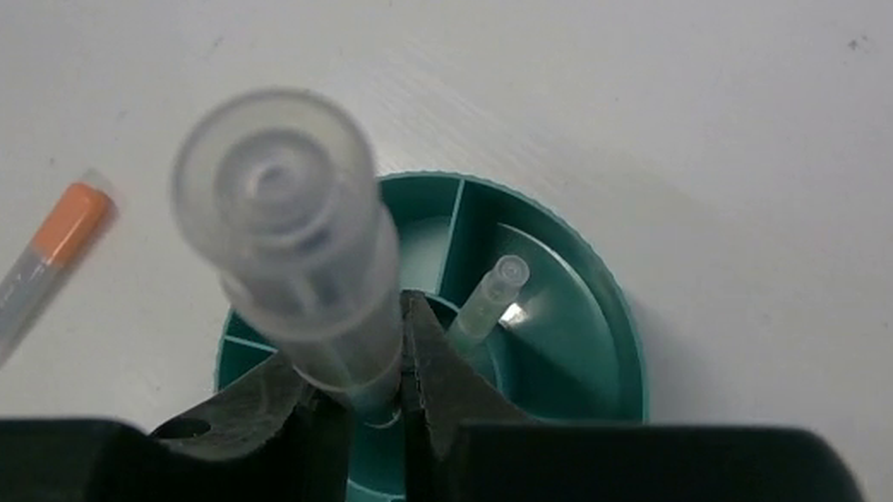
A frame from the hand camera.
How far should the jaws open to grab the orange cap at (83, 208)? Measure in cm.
2.3 cm
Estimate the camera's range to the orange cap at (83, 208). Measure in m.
0.360 m
